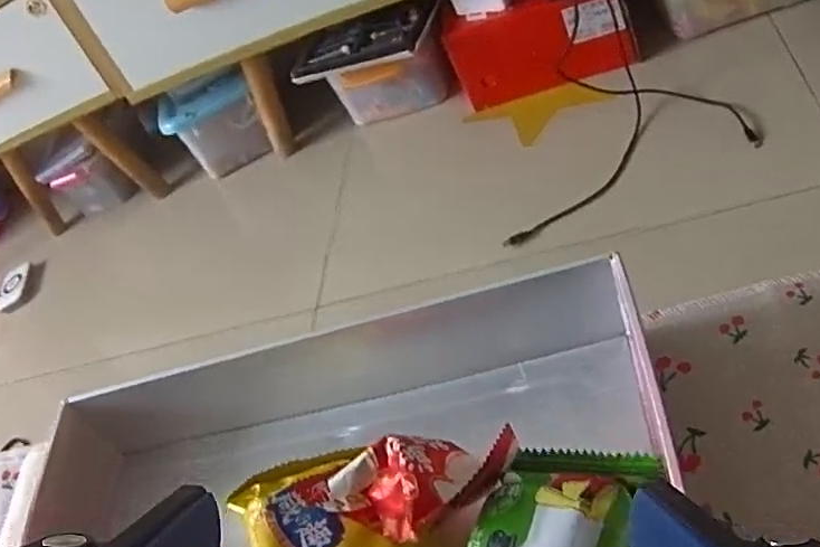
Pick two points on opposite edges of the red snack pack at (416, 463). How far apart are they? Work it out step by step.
Physical size ≈ 2.9 cm
Edge pixels: (398, 435), (447, 509)
Size in pixels = √((447 − 398)² + (509 − 435)²) = 89 px
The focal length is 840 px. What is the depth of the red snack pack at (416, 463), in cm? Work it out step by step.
Distance from the camera = focal length × physical size ÷ size in pixels = 840 × 2.9 ÷ 89 = 27.4 cm
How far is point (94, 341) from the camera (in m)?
1.069
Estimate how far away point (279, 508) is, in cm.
29.2
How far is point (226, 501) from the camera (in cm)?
30.8
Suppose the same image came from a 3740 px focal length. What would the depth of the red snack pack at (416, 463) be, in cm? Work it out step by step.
Distance from the camera = focal length × physical size ÷ size in pixels = 3740 × 2.9 ÷ 89 = 121.9 cm
